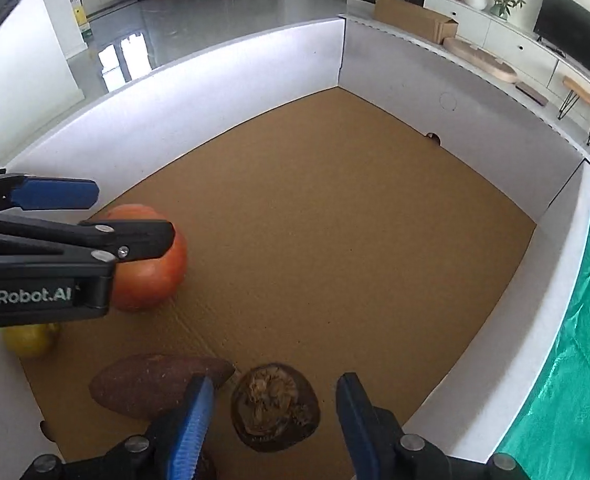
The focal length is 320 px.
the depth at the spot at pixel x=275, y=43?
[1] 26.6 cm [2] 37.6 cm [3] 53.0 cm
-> 1
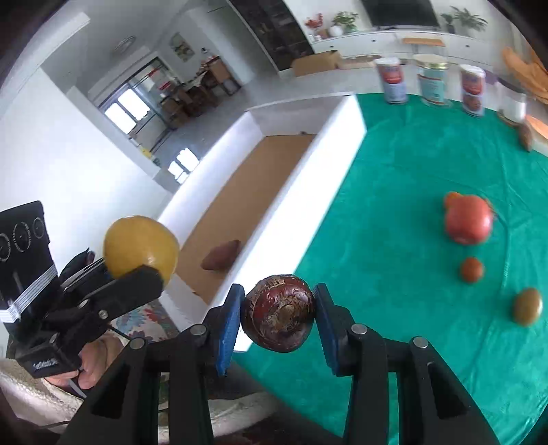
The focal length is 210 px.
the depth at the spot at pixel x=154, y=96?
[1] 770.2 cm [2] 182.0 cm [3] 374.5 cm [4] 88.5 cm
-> 3
